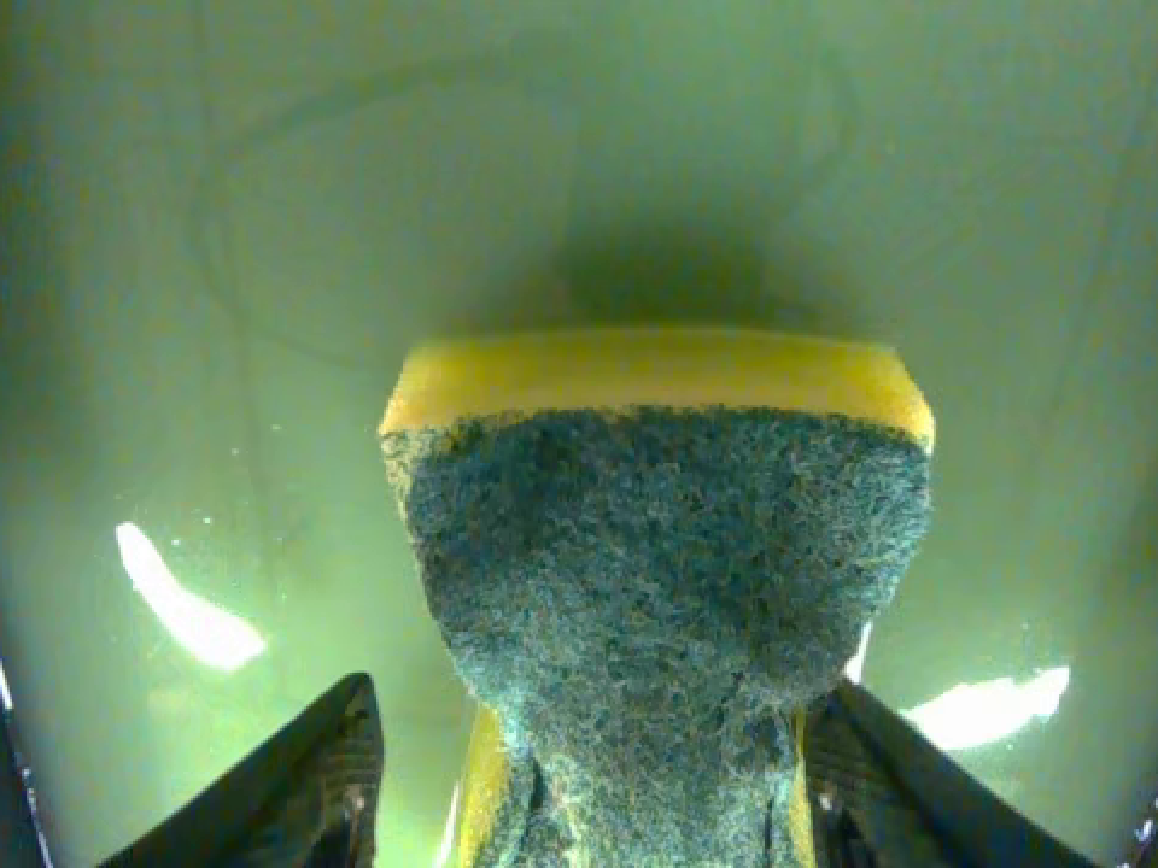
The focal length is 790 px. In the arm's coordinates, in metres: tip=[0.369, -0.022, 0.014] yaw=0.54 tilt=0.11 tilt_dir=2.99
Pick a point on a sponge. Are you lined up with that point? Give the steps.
Sponge: at (657, 481)
Spot straight below the gripper: (594, 712)
Offset right in the image ≈ 0.006 m
Offset up in the image ≈ 0.035 m
Image right, in the arm's axes = (cos(yaw), sin(yaw)) = (cos(0.54), sin(0.54)) = (0.858, 0.514)
Image up, in the arm's axes = (-sin(yaw), cos(yaw)) = (-0.514, 0.858)
Move = offset right * image right + offset up * image up = 0.006 * (0.858, 0.514) + 0.035 * (-0.514, 0.858) = (-0.013, 0.033) m
New position = tip + move = (0.369, -0.022) + (-0.013, 0.033) = (0.356, 0.011) m
Length of the move = sqrt((-0.013)^2 + 0.033^2) = 0.035 m
Lined up (within 0.02 m)? 0.035 >= 0.02, so no
